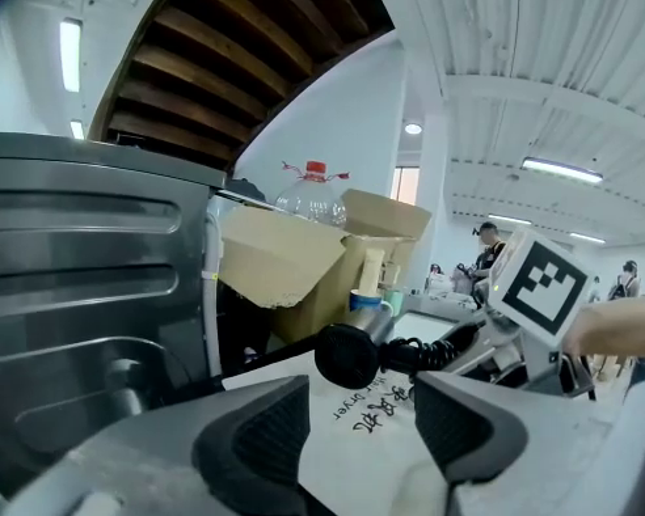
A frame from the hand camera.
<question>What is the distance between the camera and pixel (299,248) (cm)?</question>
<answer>It's roughly 43.6 centimeters from the lens.</answer>
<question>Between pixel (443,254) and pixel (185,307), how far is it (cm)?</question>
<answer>Best guess: 535.9 centimeters.</answer>
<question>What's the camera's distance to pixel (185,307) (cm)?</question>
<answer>The camera is 30.8 centimeters from pixel (185,307).</answer>
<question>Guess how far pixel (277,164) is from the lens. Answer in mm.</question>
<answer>About 1670 millimeters from the camera.</answer>
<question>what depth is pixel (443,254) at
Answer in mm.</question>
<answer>4498 millimeters or so.</answer>
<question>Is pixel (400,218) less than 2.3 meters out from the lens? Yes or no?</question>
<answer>Yes.</answer>
